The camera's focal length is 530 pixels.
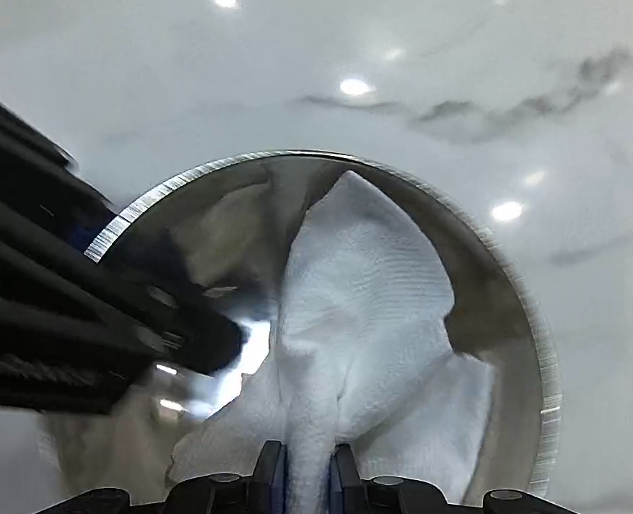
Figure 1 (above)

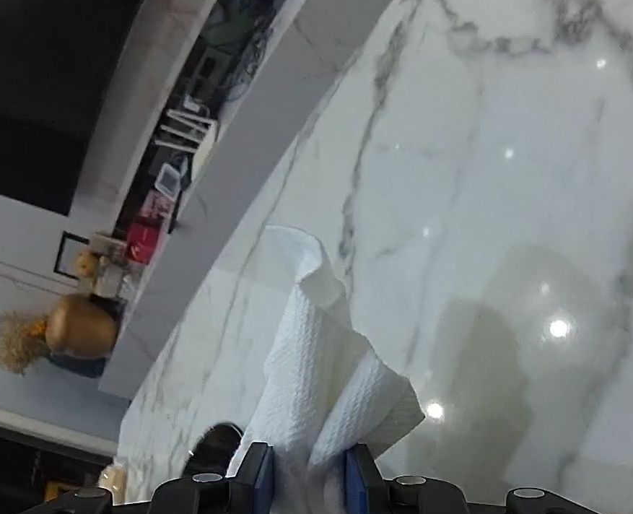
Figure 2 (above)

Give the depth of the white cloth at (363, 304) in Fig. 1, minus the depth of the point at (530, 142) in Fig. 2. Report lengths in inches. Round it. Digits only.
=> -3
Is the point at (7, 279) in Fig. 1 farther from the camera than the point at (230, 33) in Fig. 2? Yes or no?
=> no
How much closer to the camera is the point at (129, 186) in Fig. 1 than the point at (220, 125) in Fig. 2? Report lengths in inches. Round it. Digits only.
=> 59
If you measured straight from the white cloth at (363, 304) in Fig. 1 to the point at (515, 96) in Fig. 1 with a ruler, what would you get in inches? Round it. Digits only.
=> 7
